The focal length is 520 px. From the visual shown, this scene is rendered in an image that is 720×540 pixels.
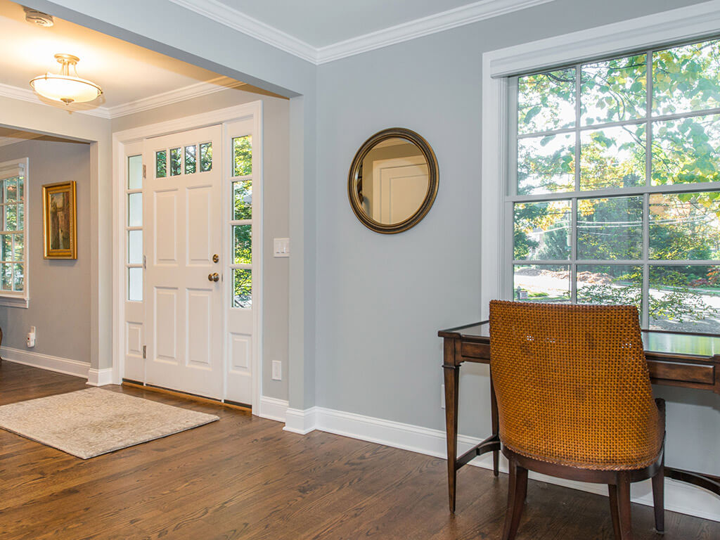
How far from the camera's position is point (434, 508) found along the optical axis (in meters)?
2.24

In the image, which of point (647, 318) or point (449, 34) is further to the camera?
point (449, 34)

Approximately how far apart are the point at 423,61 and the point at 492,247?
1.14 meters

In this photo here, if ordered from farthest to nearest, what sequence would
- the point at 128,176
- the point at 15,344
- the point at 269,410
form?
the point at 15,344 > the point at 128,176 > the point at 269,410

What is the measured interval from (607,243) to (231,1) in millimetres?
2204

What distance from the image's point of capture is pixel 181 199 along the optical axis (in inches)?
161

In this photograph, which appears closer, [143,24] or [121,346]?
[143,24]

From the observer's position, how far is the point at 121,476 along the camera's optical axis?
2.59 metres

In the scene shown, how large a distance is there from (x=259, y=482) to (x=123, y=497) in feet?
2.00

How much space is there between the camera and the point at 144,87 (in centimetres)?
397

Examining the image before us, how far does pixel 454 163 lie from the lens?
281 centimetres

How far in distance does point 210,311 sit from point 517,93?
8.59 ft

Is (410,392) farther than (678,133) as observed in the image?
Yes

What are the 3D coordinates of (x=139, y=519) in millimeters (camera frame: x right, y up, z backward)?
(-916, -1036, -2145)

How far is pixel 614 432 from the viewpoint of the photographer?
163 centimetres

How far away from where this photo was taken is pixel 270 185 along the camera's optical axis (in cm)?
355

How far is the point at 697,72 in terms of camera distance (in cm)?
223

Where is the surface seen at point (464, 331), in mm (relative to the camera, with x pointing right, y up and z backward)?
(460, -271, -2275)

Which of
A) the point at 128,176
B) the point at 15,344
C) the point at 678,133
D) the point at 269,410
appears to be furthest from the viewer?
the point at 15,344

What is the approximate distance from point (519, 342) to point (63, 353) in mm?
4791

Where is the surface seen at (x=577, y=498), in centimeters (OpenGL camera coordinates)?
(100, -105, -237)

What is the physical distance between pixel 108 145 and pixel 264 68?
7.73ft

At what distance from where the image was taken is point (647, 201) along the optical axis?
2.33m
